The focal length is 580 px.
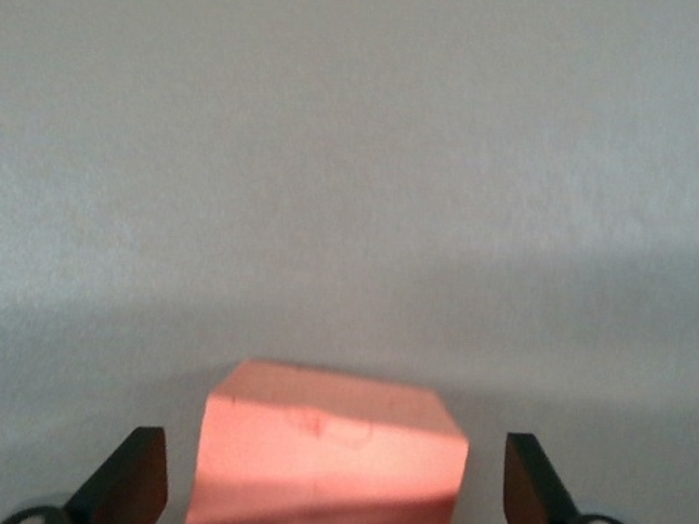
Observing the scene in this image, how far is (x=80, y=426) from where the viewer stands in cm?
18.7

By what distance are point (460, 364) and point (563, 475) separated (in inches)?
1.92

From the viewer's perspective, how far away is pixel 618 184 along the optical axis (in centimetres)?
18.3

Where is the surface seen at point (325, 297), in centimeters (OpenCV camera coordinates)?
(-0.7, 1.1, 18.5)

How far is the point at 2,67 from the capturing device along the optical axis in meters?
0.189

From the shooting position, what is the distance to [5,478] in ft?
0.615

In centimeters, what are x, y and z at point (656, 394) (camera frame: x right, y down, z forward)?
(10.0, 4.3, 18.2)

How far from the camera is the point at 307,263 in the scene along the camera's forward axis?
7.31 inches

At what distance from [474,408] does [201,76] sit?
0.139m

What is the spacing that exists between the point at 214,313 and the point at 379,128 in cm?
8.0

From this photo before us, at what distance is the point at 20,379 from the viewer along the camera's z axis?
0.616 ft

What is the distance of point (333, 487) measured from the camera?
128mm

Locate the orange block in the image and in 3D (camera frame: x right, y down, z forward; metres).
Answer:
(325, 487), at (-0.005, 0.049, 0.127)

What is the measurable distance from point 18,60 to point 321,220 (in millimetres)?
112

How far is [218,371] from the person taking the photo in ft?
0.610
